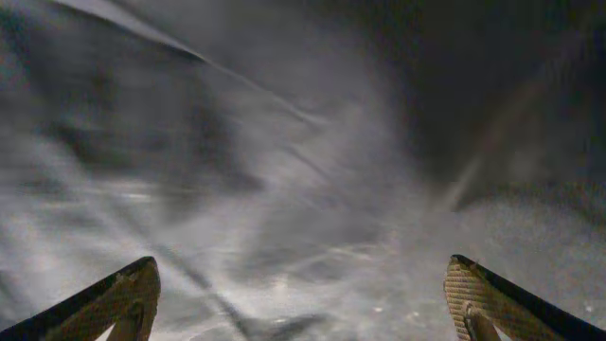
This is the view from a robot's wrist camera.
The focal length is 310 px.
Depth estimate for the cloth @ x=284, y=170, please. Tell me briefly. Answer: About 4.8 inches.
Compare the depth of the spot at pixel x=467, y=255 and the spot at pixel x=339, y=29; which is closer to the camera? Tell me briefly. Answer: That's the spot at pixel x=339, y=29.
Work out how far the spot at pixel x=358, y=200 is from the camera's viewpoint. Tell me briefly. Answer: Looks like 4.8 inches.
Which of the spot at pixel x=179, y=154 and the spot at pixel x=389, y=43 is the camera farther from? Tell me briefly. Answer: The spot at pixel x=179, y=154 is more distant.
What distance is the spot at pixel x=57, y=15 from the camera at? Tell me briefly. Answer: I'd estimate 4.1 inches.
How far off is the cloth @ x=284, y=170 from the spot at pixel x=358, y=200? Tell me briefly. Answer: Estimated: 1.2 inches.
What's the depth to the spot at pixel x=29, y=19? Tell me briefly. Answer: The depth is 4.2 inches.
